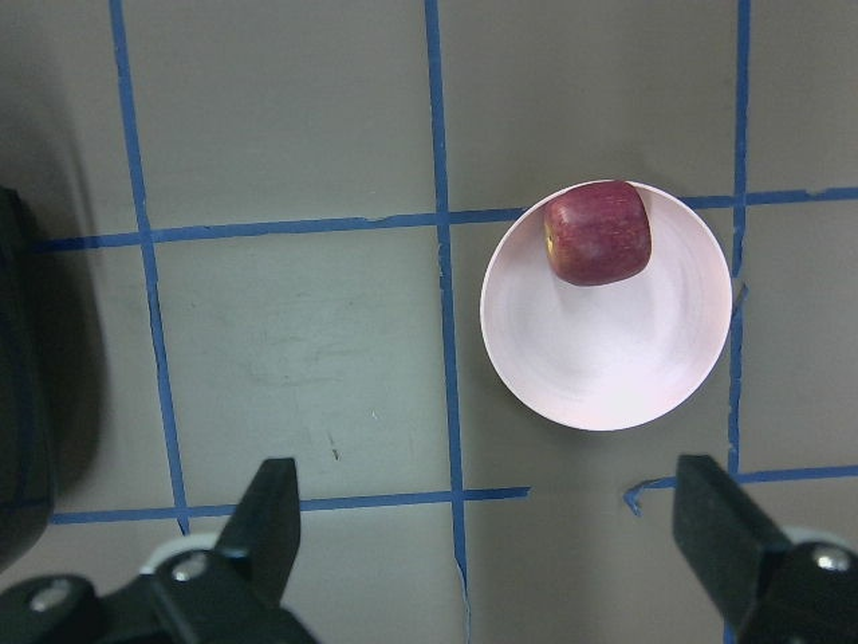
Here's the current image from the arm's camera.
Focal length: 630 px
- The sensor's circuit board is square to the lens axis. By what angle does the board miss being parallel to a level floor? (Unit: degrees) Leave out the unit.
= 10
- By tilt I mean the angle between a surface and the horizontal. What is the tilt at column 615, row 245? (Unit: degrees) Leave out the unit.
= 9
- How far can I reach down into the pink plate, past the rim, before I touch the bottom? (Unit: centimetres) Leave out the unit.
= 2.4
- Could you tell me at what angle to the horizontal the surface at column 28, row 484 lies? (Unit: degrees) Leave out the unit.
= 74
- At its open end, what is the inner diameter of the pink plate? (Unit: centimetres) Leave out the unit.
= 18.4
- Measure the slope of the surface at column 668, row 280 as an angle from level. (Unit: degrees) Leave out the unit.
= 6
